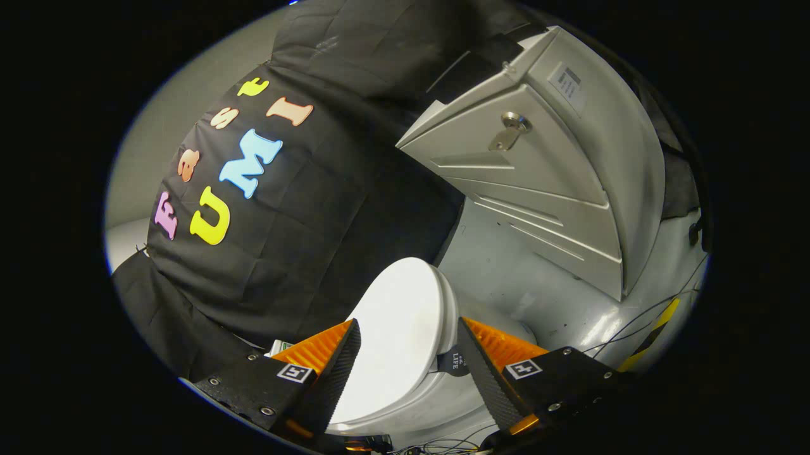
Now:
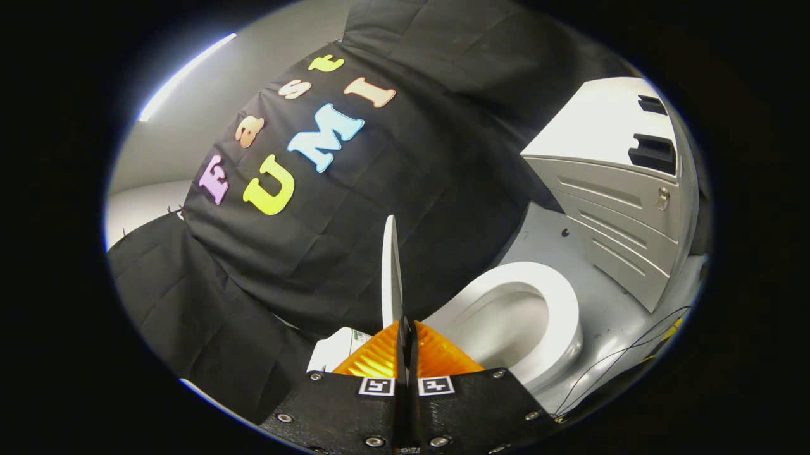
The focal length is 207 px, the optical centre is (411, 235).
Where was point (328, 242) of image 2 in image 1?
[265, 265]
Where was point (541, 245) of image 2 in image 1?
[480, 239]
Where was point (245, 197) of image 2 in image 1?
[192, 230]
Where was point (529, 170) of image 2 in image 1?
hidden
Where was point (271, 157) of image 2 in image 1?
[207, 188]
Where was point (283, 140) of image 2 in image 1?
[215, 171]
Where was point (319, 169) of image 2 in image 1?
[247, 195]
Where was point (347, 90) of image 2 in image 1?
[269, 112]
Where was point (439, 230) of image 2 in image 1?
[368, 239]
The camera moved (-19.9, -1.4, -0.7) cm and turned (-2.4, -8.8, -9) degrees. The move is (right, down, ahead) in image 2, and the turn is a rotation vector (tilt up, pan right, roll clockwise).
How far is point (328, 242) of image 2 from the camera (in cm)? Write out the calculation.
In image 1: (265, 265)
Lens distortion: too large to triangulate
Depth: about 97.4 cm
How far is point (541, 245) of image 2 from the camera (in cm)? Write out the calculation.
In image 1: (480, 239)
Lens distortion: too large to triangulate
Depth: about 93.5 cm
